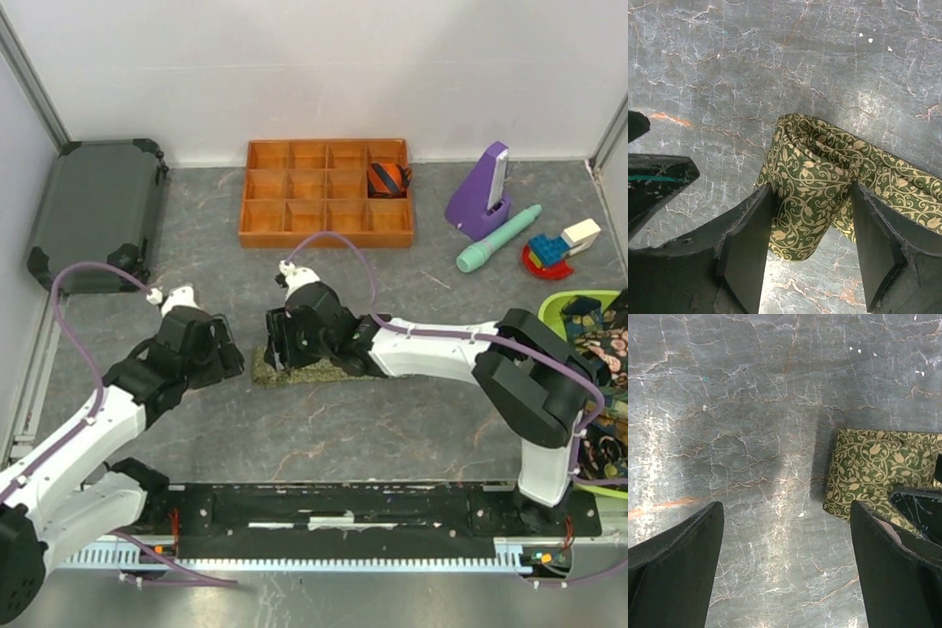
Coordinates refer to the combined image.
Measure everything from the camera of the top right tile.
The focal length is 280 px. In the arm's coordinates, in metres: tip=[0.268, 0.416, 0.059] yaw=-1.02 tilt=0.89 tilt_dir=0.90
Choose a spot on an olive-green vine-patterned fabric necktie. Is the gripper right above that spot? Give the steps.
Olive-green vine-patterned fabric necktie: at (809, 171)
Going straight down, the gripper lands at: (812, 189)
Error right in the picture ~ 0.003 m
Error up in the picture ~ 0.011 m
Picture right, in the arm's axes = (cos(yaw), sin(yaw)) = (cos(-1.02), sin(-1.02)) = (0.523, -0.852)
Picture up, in the arm's axes = (-sin(yaw), cos(yaw)) = (0.852, 0.523)
Move = error right * picture right + error up * picture up = 0.003 * (0.523, -0.852) + 0.011 * (0.852, 0.523) = (0.011, 0.003) m
Target = tip + move = (0.268, 0.416) + (0.011, 0.003) = (0.279, 0.419) m
Length of the move = sqrt(0.011**2 + 0.003**2) = 0.011 m
Lined up (within 0.02 m)? 0.011 < 0.02, so yes
